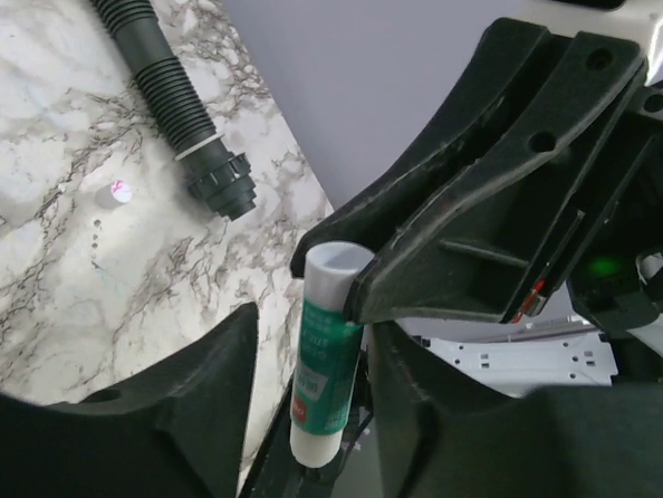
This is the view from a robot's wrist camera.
Question: Please tell me the depth of the glue stick @ (328, 353) as seen from the camera.
Answer: 12.5 cm

Question: Guess how far point (420, 121) is from the lens.
Answer: 64.4 cm

Question: Please tell me the depth of point (186, 443) as seen from the camera.
Answer: 7.1 cm

Question: Which is at a greater distance from the camera, point (529, 60) or point (21, 377)?
Answer: point (21, 377)

Question: Point (362, 468) and point (96, 362): which of them is farther from the lens?
Answer: point (362, 468)

Question: Estimate depth: point (28, 46).
Answer: 34.7 cm

Question: Between the glue stick @ (328, 353) and point (529, 60), what's the distance?
Answer: 12.1 cm

